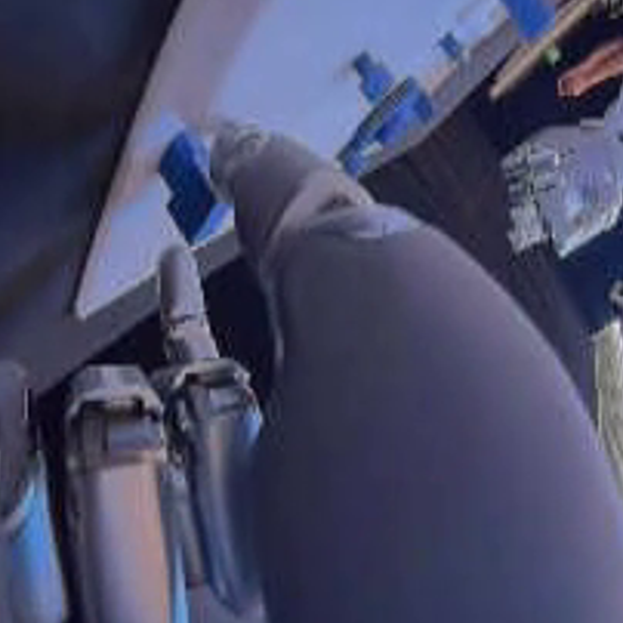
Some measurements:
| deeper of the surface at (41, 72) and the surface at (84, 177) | surface at (84, 177) |
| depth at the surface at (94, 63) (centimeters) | 8.7 |
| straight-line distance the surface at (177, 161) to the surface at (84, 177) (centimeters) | 3.0 |
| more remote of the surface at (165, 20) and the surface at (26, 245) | surface at (26, 245) |
